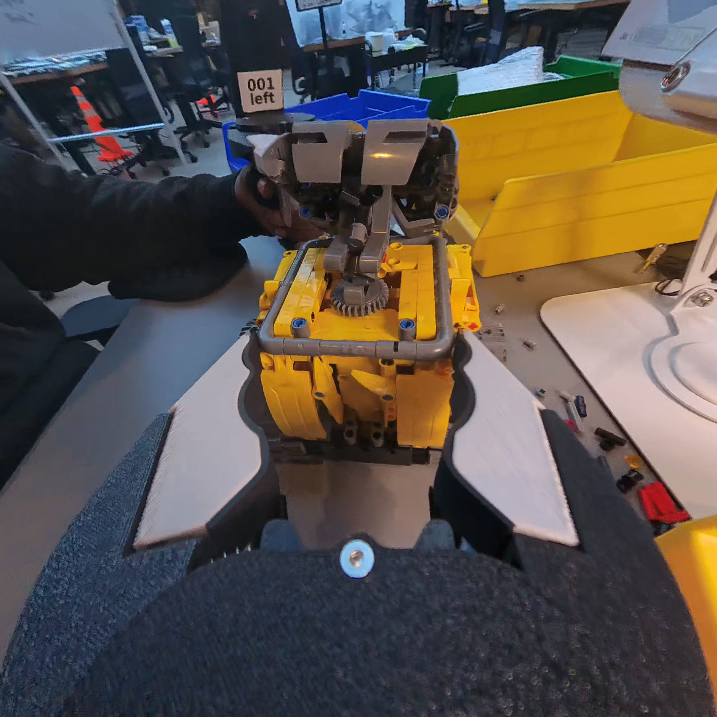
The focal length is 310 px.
Not the pixel distance, the real one: how far is the spot at 513,212 from the spot at 152,254?
(1) 29.1 inches
(2) 55.9 inches
(3) 15.1 inches
3
Of the spot at 541,239 and the spot at 181,319, which lies nearer to the camera?
(1) the spot at 541,239
(2) the spot at 181,319
1
What distance is the spot at 205,216 from the camera at?
(1) 21.8 inches
(2) 34.3 inches
(3) 53.8 inches
(4) 13.9 inches
4
Which has the larger depth value, the spot at 474,267 or the spot at 513,212?
(1) the spot at 513,212
(2) the spot at 474,267
2
How far does the camera sit from the spot at 655,364?
(1) 25.9 inches
(2) 44.1 inches
(3) 15.2 inches
(4) 8.9 inches
4
Is the spot at 152,254 less than 32 inches away from where the picture was taken?
(1) Yes
(2) No
1
